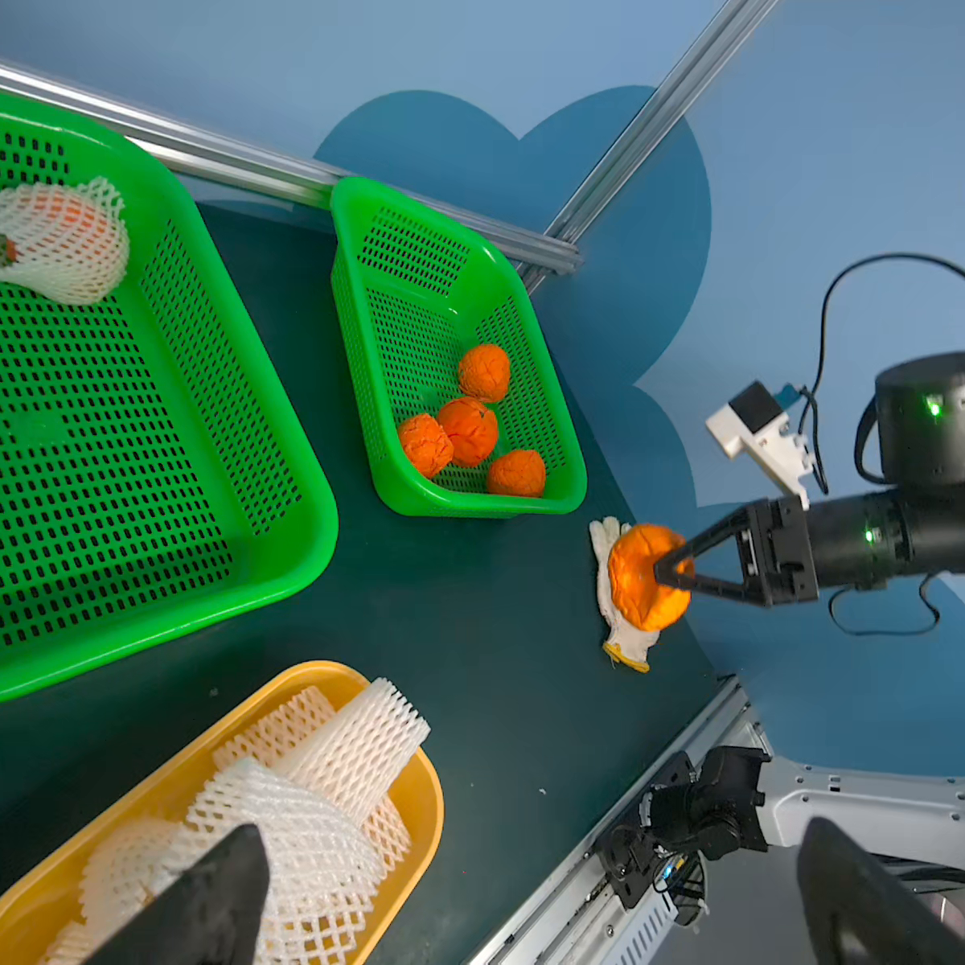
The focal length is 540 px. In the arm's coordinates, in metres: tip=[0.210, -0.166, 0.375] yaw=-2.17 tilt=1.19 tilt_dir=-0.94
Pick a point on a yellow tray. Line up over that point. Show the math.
Yellow tray: pixel (15, 933)
Going straight down, the gripper lands at: (159, 887)
Offset right in the picture ≈ -0.063 m
Offset up in the picture ≈ -0.020 m
Picture right, in the arm's axes = (cos(yaw), sin(yaw)) = (cos(-2.17), sin(-2.17)) = (-0.564, -0.826)
Picture up, in the arm's axes = (-sin(yaw), cos(yaw)) = (0.826, -0.564)
Move = offset right · picture right + offset up · picture up = -0.063 · (-0.564, -0.826) + (-0.020) · (0.826, -0.564) = (0.019, 0.063) m
Goal = tip + move = (0.210, -0.166) + (0.019, 0.063) = (0.229, -0.103) m
Distance to move = √(0.019² + 0.063²) = 0.066 m
Lined up before the move (within 0.02 m)? 0.066 ≥ 0.02, so no
